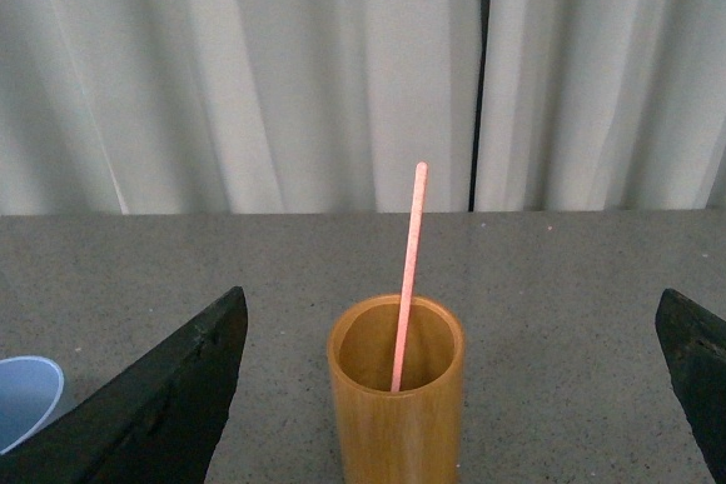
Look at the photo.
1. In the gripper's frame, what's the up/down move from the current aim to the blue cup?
0.217 m down
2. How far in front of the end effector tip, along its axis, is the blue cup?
around 0.140 m
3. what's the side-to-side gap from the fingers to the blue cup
0.255 m to the left
